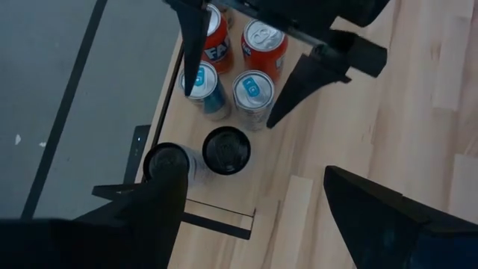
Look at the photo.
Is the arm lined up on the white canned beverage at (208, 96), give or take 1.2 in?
No.
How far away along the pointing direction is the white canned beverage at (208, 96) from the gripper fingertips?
About 21 cm, forward only.
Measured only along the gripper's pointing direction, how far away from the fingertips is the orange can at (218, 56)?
Estimated 30 cm.
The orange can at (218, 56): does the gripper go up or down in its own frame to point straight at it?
It's up.
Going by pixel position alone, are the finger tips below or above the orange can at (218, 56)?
The finger tips appear below the orange can at (218, 56) in the photo.
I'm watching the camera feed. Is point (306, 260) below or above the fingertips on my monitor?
In the image, point (306, 260) is below the fingertips.
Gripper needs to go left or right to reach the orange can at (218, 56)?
Confirmed: left.
